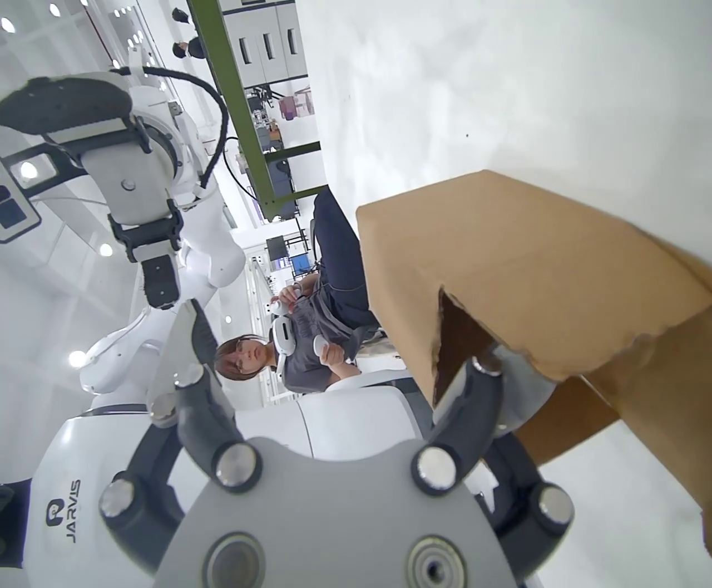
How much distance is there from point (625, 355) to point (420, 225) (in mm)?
101

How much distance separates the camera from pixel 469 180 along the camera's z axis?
0.136 metres

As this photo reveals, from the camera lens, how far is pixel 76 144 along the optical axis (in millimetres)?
142

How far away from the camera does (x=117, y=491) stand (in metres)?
0.057

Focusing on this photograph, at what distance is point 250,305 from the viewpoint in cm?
612.6

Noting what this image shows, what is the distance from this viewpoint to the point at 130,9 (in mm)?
4325

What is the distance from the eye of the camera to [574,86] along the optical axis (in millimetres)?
87

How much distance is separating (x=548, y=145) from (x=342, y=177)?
39.9 cm

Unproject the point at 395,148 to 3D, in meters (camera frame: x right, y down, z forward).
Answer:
(0.045, -0.124, 0.243)

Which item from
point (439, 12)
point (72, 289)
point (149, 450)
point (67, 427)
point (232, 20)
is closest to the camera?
point (149, 450)

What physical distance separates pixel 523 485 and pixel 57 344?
5349mm

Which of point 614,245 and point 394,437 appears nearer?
point 614,245

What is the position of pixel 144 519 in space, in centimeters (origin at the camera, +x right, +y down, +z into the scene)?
(-4.6, 5.4, 5.4)

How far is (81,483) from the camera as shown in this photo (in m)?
0.300

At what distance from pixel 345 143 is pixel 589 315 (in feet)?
1.288

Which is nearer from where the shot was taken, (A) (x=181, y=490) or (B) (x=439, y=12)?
(B) (x=439, y=12)

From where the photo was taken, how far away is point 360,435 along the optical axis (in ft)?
1.434

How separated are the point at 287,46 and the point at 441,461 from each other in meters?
1.822

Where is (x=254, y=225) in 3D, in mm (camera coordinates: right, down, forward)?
(-2307, -1378, 6527)

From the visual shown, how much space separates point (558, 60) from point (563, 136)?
0.089ft

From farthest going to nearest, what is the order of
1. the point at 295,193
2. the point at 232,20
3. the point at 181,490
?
the point at 232,20 > the point at 295,193 > the point at 181,490

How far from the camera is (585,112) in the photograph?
87mm

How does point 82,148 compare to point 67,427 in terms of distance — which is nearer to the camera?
point 82,148
